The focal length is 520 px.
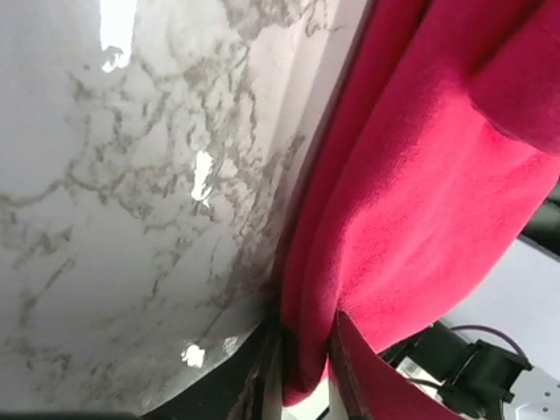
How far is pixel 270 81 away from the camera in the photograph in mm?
77

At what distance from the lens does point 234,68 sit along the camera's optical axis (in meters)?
0.068

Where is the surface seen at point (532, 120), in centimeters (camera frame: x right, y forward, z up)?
(4.6, 9.3, 1.6)

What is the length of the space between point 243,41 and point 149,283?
4.1 centimetres

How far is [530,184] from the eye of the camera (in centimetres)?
15.3

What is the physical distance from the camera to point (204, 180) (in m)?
0.078

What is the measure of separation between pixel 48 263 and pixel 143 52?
2.8cm

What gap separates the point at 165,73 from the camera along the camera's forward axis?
0.060m

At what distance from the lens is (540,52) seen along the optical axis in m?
0.088

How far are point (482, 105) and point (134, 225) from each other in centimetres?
6.6

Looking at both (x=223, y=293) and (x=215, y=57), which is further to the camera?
(x=223, y=293)

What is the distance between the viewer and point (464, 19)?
88 mm

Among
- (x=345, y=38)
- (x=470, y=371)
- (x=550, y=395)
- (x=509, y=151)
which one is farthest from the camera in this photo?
(x=470, y=371)

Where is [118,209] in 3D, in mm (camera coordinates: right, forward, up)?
(-20, 67, 0)

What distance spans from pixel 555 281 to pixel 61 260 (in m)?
0.917

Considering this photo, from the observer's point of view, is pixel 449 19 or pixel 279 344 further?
pixel 279 344

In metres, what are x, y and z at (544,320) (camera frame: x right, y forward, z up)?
(0.461, 0.863, -0.191)

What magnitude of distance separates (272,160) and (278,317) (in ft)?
0.183

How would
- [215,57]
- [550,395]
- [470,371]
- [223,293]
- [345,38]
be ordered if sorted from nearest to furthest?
[215,57] < [345,38] < [223,293] < [550,395] < [470,371]

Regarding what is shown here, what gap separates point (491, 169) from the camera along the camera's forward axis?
13.6 cm

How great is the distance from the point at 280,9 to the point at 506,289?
928mm

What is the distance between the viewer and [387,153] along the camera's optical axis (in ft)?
0.332
